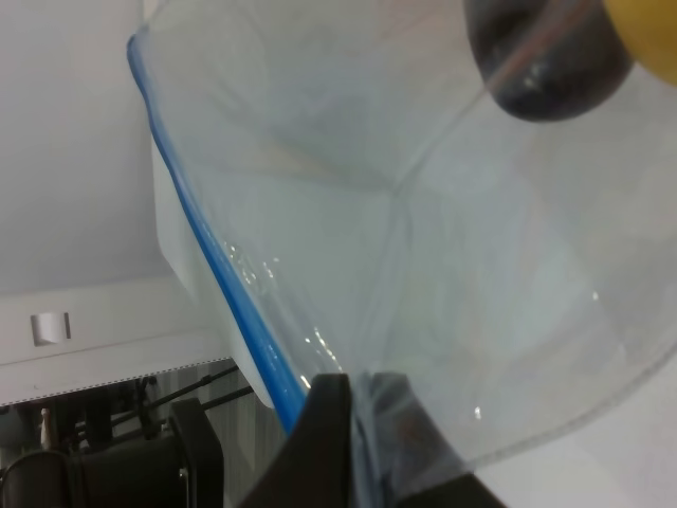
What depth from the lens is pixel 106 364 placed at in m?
1.523

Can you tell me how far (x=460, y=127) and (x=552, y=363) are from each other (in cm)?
10.7

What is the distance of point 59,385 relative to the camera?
1505mm

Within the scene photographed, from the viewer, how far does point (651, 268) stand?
8.60 inches

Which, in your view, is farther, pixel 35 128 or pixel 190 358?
pixel 190 358

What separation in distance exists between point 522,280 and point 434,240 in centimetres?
5.2

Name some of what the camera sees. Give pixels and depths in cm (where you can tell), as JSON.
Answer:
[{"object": "bag", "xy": [422, 212], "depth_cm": 30.7}, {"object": "blue strip", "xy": [212, 265]}]

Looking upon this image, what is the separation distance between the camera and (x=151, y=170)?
0.862 m

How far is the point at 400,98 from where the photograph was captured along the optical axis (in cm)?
31.2

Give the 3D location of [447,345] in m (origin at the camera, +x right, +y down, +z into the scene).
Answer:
(0.049, 0.042, 0.297)

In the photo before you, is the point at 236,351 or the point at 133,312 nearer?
the point at 236,351

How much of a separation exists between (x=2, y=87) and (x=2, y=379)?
0.940 m

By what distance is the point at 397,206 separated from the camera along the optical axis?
321mm

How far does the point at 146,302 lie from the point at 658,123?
141.7cm

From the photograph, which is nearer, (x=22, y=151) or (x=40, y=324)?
(x=22, y=151)

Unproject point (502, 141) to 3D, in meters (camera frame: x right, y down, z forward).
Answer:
(0.066, -0.046, 0.262)

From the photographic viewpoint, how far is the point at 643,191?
21.8 cm

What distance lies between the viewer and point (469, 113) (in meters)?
0.276
